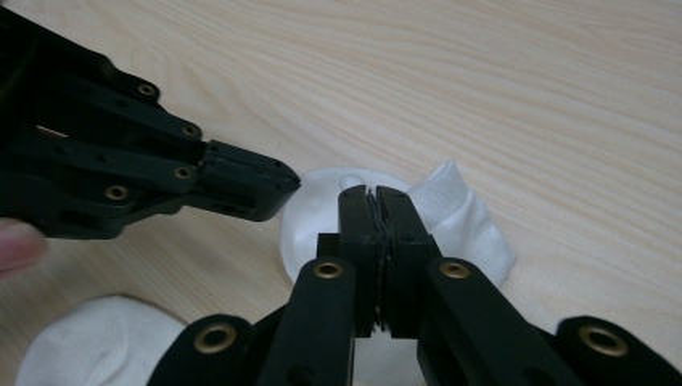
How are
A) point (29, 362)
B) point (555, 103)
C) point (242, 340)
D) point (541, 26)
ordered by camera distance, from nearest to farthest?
point (242, 340) → point (29, 362) → point (555, 103) → point (541, 26)

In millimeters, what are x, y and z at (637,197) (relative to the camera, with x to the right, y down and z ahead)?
(152, 2, 177)

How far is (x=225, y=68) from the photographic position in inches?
9.89

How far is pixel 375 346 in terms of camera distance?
0.499ft

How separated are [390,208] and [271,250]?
4.26 inches

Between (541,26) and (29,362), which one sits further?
(541,26)

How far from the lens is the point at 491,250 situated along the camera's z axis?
16.2 cm

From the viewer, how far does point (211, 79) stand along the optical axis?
24.7cm

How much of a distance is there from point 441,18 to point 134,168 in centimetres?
23.3

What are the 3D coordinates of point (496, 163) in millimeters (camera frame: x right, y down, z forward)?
(87, -16, 194)

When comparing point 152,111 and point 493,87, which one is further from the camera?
point 493,87

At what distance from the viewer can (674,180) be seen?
17.9 cm

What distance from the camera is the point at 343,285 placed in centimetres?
6.6

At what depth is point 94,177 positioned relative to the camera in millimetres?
105

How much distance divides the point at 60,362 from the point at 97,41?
0.802ft

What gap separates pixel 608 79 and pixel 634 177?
0.231 ft

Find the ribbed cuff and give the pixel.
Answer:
(441, 193)

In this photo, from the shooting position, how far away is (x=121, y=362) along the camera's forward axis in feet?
0.534
